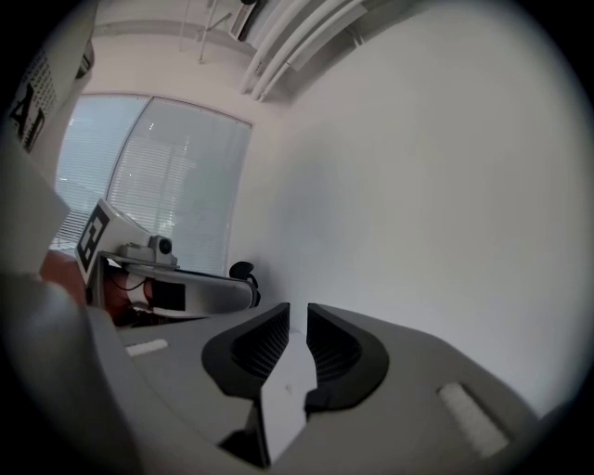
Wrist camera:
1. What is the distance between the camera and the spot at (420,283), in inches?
11.6 inches
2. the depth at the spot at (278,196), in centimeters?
106.0 centimeters
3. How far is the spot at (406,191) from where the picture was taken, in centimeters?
35.4 centimeters
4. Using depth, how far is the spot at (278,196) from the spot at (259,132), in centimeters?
80.7 centimeters
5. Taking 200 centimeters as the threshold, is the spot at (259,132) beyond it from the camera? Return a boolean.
false
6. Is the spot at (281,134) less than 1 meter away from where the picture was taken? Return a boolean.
false
